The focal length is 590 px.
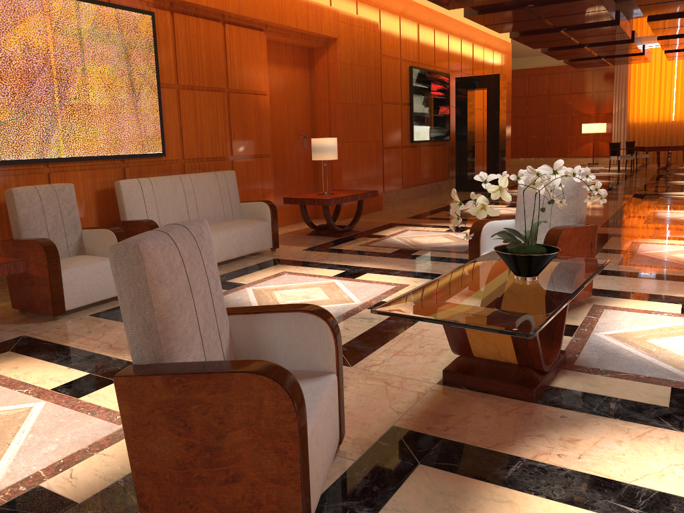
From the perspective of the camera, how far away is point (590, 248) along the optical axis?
4287 mm

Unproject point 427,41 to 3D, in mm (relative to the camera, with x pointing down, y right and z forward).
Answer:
(-3885, 1739, 11994)

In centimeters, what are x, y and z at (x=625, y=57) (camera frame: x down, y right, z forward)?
(-499, 805, 1680)

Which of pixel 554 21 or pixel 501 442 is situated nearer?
pixel 501 442

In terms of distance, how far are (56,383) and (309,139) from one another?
655 centimetres

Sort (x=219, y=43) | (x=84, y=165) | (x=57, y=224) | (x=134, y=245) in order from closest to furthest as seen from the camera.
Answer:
(x=134, y=245)
(x=57, y=224)
(x=84, y=165)
(x=219, y=43)

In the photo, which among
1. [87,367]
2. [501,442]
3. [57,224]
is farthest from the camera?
[57,224]

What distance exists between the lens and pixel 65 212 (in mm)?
4826

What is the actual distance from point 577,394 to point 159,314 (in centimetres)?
204

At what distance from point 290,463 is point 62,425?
1521 mm

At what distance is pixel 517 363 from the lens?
9.60 feet

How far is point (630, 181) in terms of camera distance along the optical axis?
47.4ft

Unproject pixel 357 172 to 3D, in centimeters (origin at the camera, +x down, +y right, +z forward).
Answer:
(-97, 25, 953)

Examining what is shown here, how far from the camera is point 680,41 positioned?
14.1 m

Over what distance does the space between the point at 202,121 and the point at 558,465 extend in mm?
5530

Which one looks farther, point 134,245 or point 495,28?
point 495,28

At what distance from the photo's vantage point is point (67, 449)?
248 centimetres

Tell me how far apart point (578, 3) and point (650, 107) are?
13763 mm

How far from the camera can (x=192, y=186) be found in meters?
6.21

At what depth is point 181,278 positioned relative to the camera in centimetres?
196

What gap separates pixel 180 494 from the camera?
1.79 m

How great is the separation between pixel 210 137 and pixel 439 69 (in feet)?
23.6

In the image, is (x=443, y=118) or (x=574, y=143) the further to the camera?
(x=574, y=143)
